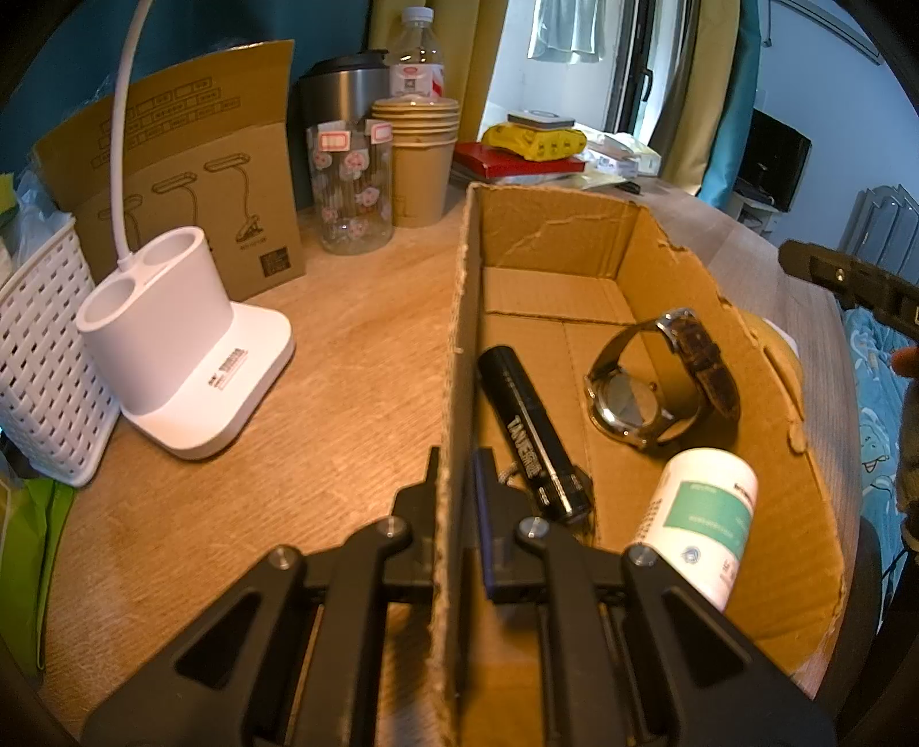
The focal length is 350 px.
If the black flashlight were perfectly sharp in this shot, would any blur on the white pill bottle at pixel (704, 523) come from it being behind the focus or in front of the focus?
[1] behind the focus [2] in front of the focus
=> 2
Scanning the image column by column from left to right, which do you reach first, the black flashlight or the white pill bottle at pixel (704, 523)?
[1] the black flashlight [2] the white pill bottle
=> 1
Which statement about distance from the camera is true: the black flashlight is nearer or the white pill bottle at pixel (704, 523) is nearer?
[1] the black flashlight is nearer [2] the white pill bottle is nearer
=> 2
Measuring horizontal pixel position from the image's left edge, is the black flashlight farther from that edge than the white pill bottle at pixel (704, 523)?
[1] yes [2] no
=> 2
Is the wristwatch's pixel x-coordinate less than half the image width?
[1] no [2] yes
=> 1
